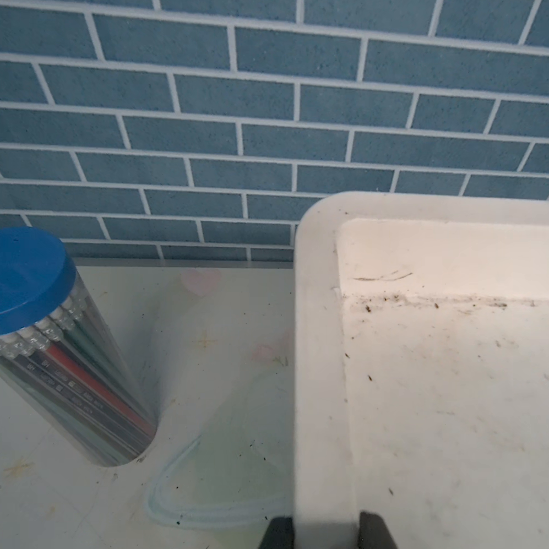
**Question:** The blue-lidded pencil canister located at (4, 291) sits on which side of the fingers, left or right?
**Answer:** left

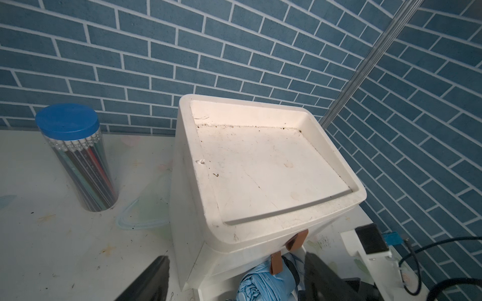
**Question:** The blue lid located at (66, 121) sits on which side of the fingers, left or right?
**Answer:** left

